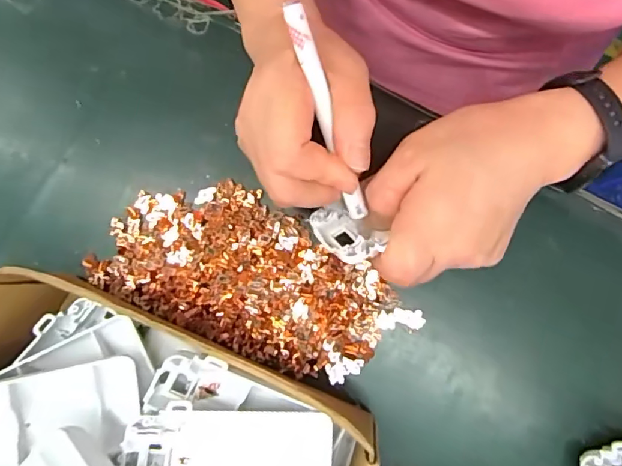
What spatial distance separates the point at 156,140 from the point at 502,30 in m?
0.24

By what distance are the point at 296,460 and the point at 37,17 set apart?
1.081 ft

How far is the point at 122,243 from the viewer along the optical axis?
1.007ft

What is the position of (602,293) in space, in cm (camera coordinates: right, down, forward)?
(17.0, 3.4, 27.3)

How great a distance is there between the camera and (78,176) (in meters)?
0.32

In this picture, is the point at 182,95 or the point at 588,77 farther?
the point at 182,95

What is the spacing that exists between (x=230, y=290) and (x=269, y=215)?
1.97 inches

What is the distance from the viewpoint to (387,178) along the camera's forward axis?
23.6 cm

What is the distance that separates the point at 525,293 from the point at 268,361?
156 mm

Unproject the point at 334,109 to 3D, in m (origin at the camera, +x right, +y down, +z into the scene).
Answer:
(0.012, -0.063, 0.231)

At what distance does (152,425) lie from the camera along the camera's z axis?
24.2cm

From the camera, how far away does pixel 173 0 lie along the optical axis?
1.057 feet

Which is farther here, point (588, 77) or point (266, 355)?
point (266, 355)

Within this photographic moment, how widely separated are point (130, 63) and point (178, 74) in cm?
3.5

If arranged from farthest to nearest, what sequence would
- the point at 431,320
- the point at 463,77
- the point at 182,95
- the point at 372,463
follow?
the point at 463,77
the point at 182,95
the point at 431,320
the point at 372,463

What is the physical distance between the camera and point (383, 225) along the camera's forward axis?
0.26 m

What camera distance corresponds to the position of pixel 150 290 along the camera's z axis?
299 mm

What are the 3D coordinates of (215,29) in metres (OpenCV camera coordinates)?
(-0.066, -0.142, 0.317)

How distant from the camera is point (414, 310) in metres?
0.29

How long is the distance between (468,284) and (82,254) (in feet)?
0.78

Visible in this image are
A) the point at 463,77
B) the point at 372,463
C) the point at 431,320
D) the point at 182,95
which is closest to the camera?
the point at 372,463

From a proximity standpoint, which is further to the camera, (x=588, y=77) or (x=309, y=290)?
(x=309, y=290)

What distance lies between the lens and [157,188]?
0.31m
